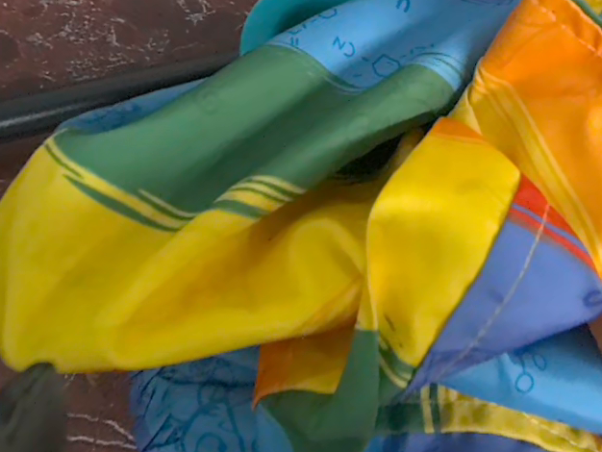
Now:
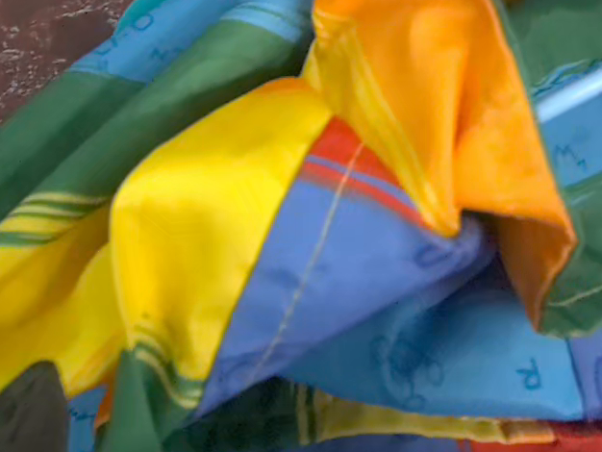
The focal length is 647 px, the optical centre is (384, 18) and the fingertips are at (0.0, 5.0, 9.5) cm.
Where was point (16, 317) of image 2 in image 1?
[232, 269]
